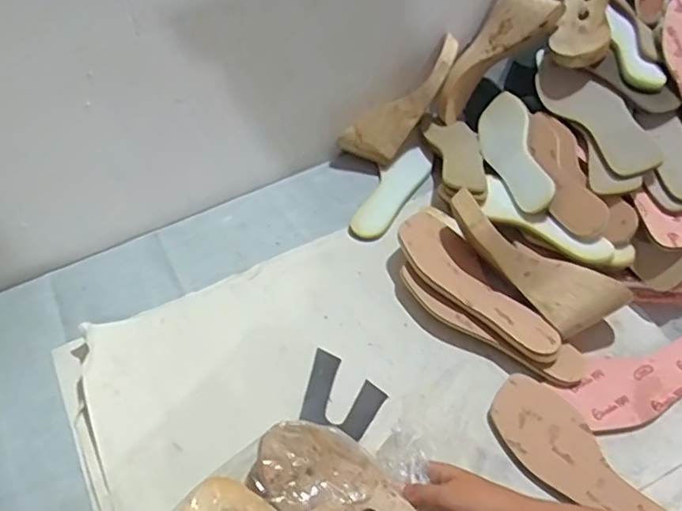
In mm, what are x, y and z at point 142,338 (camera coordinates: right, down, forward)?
(-233, 98, 669)

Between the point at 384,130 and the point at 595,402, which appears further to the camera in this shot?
the point at 384,130

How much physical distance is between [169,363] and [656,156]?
647 mm

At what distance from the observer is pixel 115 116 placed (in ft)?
2.091

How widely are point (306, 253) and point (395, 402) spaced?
240 millimetres

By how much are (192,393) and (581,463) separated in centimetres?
41.6

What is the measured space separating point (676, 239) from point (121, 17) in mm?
652

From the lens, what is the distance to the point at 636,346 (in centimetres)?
66.8

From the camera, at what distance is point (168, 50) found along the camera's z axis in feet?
2.082

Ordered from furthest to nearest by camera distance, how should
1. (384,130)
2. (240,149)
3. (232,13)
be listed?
(384,130) → (240,149) → (232,13)

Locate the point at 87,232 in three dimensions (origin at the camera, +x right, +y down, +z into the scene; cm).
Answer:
(-31.5, -2.9, 70.8)

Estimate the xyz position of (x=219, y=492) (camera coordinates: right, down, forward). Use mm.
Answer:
(-97, 190, 456)

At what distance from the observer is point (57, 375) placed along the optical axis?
64.9 centimetres

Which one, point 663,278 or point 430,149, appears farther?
point 430,149

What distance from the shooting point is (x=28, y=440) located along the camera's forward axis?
597 mm

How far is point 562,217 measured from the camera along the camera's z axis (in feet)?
2.316

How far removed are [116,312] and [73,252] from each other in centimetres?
9.9

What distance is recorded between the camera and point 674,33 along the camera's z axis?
28.20 inches

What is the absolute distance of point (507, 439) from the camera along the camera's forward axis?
23.50 inches

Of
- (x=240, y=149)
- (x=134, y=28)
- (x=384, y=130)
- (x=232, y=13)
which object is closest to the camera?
(x=134, y=28)

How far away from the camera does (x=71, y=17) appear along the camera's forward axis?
0.578 meters

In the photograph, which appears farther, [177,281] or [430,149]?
[430,149]

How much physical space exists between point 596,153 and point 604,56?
0.134 m
